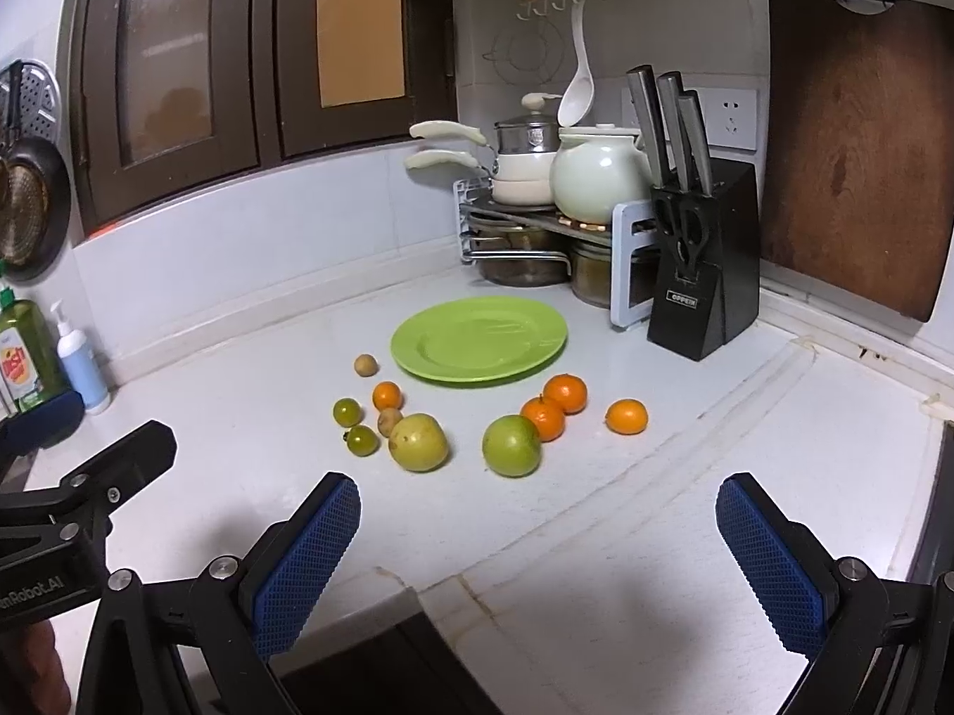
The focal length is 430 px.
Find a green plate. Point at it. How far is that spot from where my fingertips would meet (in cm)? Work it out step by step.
Where the fingertips would meet: pixel (542, 465), depth: about 12.9 cm
Green plate: pixel (475, 339), depth: about 55.8 cm
Forward = object depth - fingertip depth = 55.8 - 12.9 = 42.9 cm
Right of the fingertips: about -8.3 cm
Down from the fingertips: about -4.4 cm
Straight-line distance = sqrt(forward^2 + right^2 + down^2) = sqrt(42.9^2 + (-8.3)^2 + (-4.4)^2) = 43.9 cm
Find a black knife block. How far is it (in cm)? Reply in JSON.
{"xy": [698, 314], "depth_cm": 47.9}
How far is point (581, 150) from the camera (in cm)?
50.5
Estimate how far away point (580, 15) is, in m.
0.518
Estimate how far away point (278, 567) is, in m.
0.066
